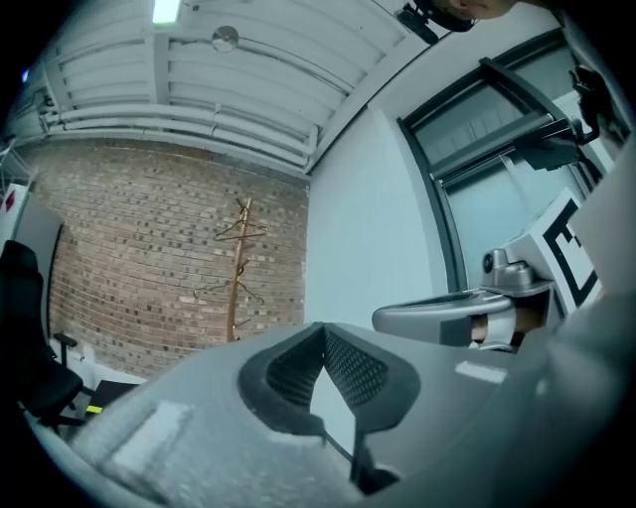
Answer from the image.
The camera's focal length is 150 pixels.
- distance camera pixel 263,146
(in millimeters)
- Around 1147mm
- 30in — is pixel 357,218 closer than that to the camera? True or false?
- False
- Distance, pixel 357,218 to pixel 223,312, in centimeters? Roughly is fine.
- Around 118cm
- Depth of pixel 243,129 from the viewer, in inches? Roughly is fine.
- Around 38in
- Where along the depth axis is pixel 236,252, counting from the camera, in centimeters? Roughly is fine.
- Around 113cm
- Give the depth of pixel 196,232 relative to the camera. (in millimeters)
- Around 989mm
